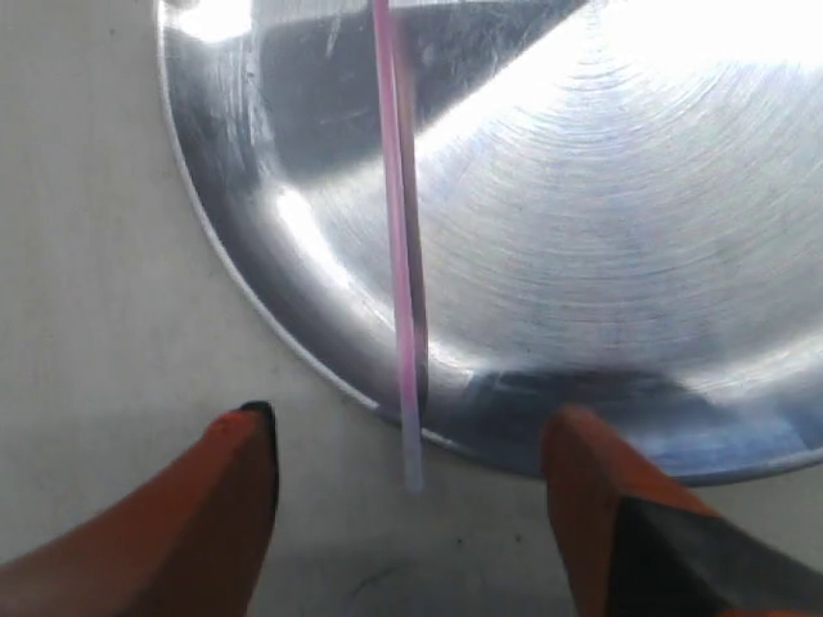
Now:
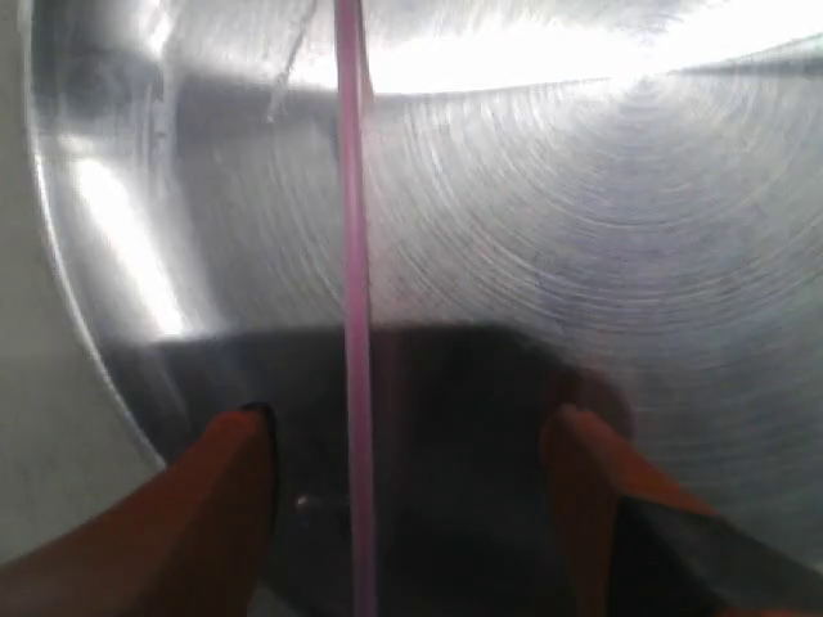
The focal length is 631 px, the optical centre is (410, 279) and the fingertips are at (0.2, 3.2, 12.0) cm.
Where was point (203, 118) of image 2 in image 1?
[280, 59]
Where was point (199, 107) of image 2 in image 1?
[277, 50]
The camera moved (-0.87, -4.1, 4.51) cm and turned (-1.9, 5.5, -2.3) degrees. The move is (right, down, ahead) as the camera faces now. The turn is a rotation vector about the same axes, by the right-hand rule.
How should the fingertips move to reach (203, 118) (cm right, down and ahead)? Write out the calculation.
Match in image 1: (280, 59)
Lens distortion: small
With the camera's turn undone = (280, 59) rotated by (1.9, -5.5, 2.3) degrees = (223, 23)
Shift in y = 23 - 118 = -95 px
Pixels from centre = 23 - 279 = -256 px
Depth = (focal length * move down - pixels from centre * move ahead) / shift = (631 * (-4.1) - (-256) * 4.51) / (-95) = (-2587.1 - (-1154.56)) / (-95) = -1432.54 / (-95) = 15.1 cm
Right of the camera = (x - centre x) * depth / focal length = (203 - 410) * 15.1 / 631 = -5.0 cm
Down from the camera = (y - centre y) * depth / focal length = (118 - 279) * 15.1 / 631 = -3.9 cm
Offset = (right, down, depth) - fingertips = (-5.0, -3.9, 15.1) - (0.2, 3.2, 12.0) = (-5.2, -7.1, 3.1) cm
Would closing now pinch that exact spot? no
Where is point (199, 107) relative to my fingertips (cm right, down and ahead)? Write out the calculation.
Match in image 1: (277, 50)
Lens distortion: small
With the camera's turn undone = (277, 50) rotated by (1.9, -5.5, 2.3) degrees = (220, 13)
Shift in y = 13 - 107 = -94 px
Pixels from centre = 13 - 279 = -266 px
Depth = (focal length * move down - pixels from centre * move ahead) / shift = (631 * (-4.1) - (-266) * 4.51) / (-94) = (-2587.1 - (-1199.66)) / (-94) = -1387.44 / (-94) = 14.8 cm
Right of the camera = (x - centre x) * depth / focal length = (199 - 410) * 14.8 / 631 = -4.9 cm
Down from the camera = (y - centre y) * depth / focal length = (107 - 279) * 14.8 / 631 = -4.0 cm
Offset = (right, down, depth) - fingertips = (-4.9, -4.0, 14.8) - (0.2, 3.2, 12.0) = (-5.1, -7.2, 2.8) cm
Would closing now pinch that exact spot? no
